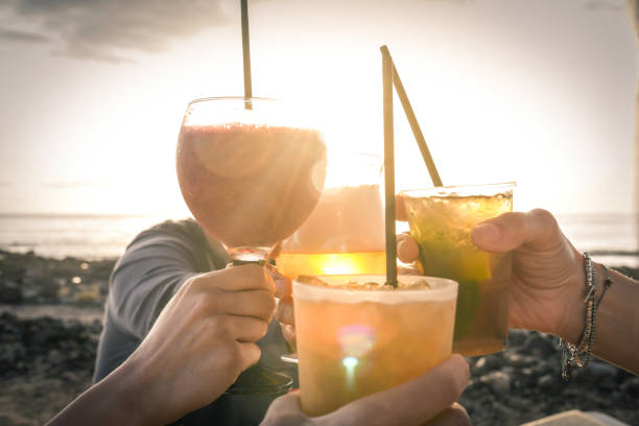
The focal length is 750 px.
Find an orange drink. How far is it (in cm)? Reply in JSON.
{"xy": [369, 335], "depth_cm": 36.2}
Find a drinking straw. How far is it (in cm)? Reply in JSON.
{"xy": [389, 169], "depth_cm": 41.1}
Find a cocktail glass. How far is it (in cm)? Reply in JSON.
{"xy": [249, 185], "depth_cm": 46.3}
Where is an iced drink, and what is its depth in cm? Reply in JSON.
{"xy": [464, 259], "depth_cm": 51.6}
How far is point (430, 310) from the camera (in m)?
0.367
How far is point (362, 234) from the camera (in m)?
0.599
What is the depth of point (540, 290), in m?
0.648
